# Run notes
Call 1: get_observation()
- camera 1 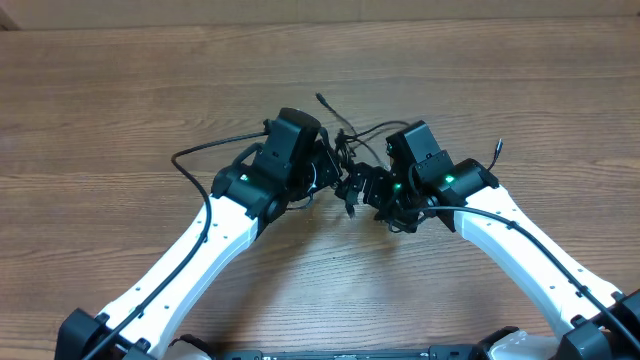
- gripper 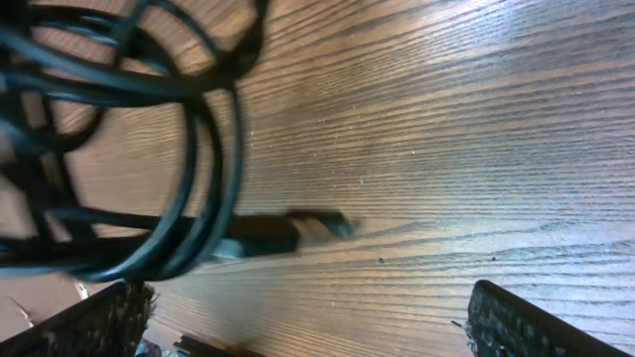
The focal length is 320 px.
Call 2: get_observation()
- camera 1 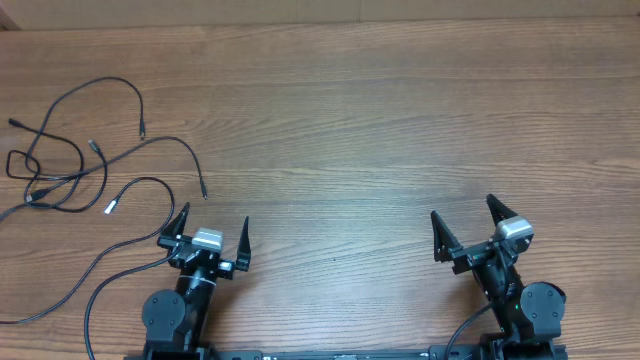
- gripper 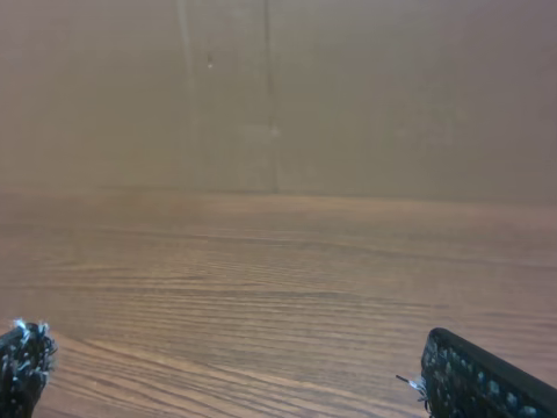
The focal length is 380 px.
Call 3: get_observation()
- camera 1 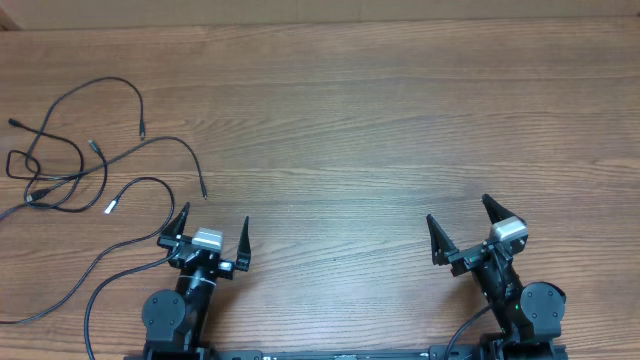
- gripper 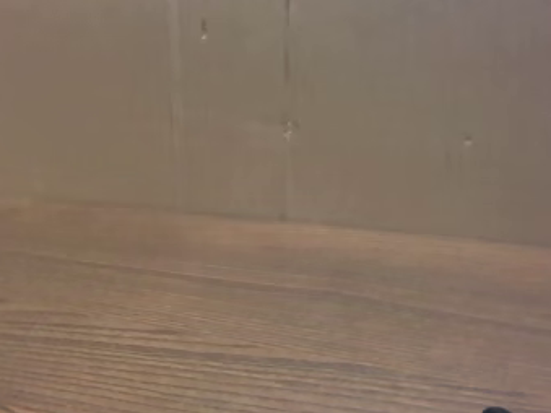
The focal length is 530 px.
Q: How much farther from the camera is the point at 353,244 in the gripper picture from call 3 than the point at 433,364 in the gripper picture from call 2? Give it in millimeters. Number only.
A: 505
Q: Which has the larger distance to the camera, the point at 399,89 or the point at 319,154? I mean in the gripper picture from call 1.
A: point at 319,154
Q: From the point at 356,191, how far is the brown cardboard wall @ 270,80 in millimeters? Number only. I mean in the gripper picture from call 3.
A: 161
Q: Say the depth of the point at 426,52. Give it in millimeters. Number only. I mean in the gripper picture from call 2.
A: 526
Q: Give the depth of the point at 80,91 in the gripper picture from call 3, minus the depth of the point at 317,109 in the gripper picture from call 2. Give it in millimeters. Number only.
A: 90
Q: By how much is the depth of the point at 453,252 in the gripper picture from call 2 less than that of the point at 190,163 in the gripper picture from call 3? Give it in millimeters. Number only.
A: 203
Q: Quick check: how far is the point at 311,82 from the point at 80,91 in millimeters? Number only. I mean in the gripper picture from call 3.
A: 305
